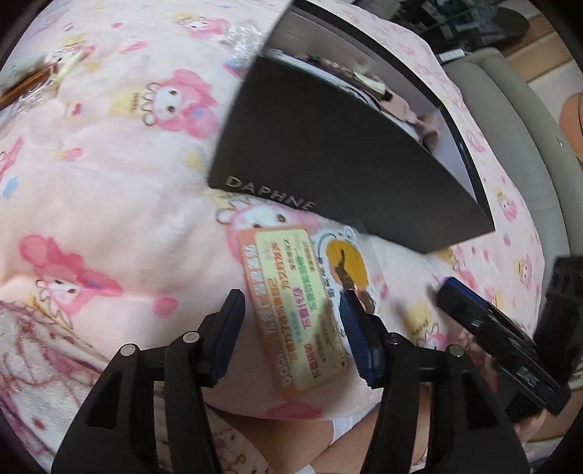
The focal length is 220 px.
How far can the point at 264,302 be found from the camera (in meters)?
0.13

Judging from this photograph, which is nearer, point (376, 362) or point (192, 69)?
point (376, 362)

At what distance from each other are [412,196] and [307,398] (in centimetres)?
16.5

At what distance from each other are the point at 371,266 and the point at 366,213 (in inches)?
1.83

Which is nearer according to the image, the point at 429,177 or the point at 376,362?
the point at 376,362

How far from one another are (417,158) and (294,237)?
99 millimetres

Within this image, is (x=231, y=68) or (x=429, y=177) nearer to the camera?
(x=429, y=177)

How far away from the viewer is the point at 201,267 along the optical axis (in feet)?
0.41

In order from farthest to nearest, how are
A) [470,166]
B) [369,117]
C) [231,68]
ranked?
[470,166]
[231,68]
[369,117]

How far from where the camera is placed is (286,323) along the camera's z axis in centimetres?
13.3

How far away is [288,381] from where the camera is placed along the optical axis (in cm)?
12.0

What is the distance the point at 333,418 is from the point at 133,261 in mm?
182

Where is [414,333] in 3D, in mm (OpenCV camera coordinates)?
(118, 89, 171)

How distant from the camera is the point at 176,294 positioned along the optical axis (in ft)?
0.38

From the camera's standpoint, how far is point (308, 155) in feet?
0.41

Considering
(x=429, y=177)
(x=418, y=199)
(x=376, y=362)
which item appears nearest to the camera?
(x=376, y=362)

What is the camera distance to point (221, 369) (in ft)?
0.24

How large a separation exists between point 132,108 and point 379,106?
0.29 metres

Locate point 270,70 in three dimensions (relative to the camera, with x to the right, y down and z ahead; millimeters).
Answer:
(-8, -71, 76)

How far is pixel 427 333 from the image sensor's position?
173 millimetres

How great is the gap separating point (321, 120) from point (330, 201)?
3.04 inches

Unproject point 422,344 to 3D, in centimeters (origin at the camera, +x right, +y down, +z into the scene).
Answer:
(12.5, 10.0, 16.5)

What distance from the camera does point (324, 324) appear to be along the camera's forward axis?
0.14 meters
